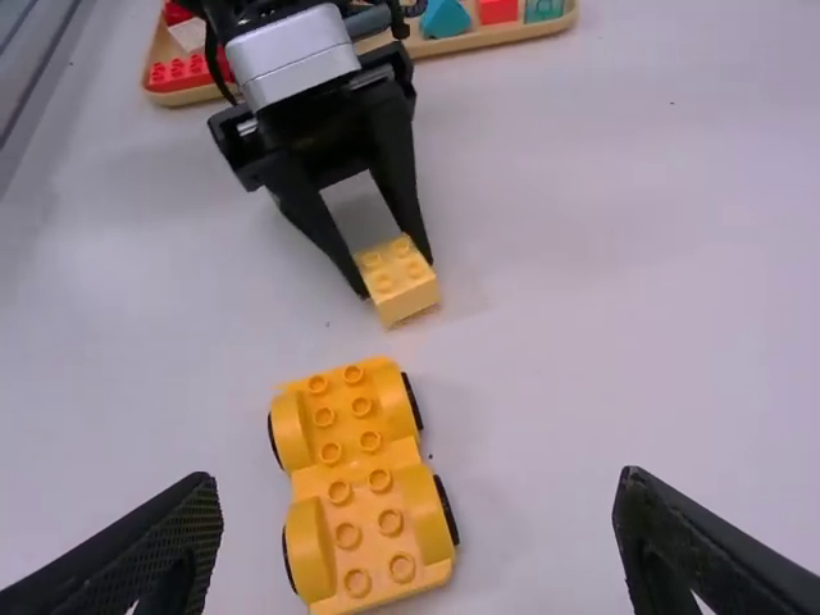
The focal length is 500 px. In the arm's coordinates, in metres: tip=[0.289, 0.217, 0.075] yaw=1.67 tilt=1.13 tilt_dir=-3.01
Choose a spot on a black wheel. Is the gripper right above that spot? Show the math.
Black wheel: at (440, 486)
Going straight down, the gripper lands at: (439, 591)
Offset right in the image ≈ 0.001 m
Offset up in the image ≈ 0.035 m
Image right, in the arm's axes = (cos(yaw), sin(yaw)) = (cos(1.67), sin(1.67)) = (-0.099, 0.995)
Image up, in the arm's axes = (-sin(yaw), cos(yaw)) = (-0.995, -0.099)
Move = offset right * image right + offset up * image up = 0.001 * (-0.099, 0.995) + 0.035 * (-0.995, -0.099) = (-0.035, -0.002) m
Target = tip + move = (0.289, 0.217) + (-0.035, -0.002) = (0.254, 0.215) m
Length of the move = sqrt((-0.035)^2 + (-0.002)^2) = 0.035 m
Lined up (within 0.02 m)? 0.035 >= 0.02, so no
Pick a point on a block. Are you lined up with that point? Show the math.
Block: at (400, 281)
Going straight down, the gripper lands at: (439, 591)
Offset right in the image ≈ -0.013 m
Offset up in the image ≈ 0.131 m
Image right, in the arm's axes = (cos(yaw), sin(yaw)) = (cos(1.67), sin(1.67)) = (-0.099, 0.995)
Image up, in the arm's axes = (-sin(yaw), cos(yaw)) = (-0.995, -0.099)
Move = offset right * image right + offset up * image up = -0.013 * (-0.099, 0.995) + 0.131 * (-0.995, -0.099) = (-0.129, -0.026) m
Target = tip + move = (0.289, 0.217) + (-0.129, -0.026) = (0.160, 0.191) m
Length of the move = sqrt((-0.129)^2 + (-0.026)^2) = 0.132 m
Lined up (within 0.02 m)? 0.132 >= 0.02, so no
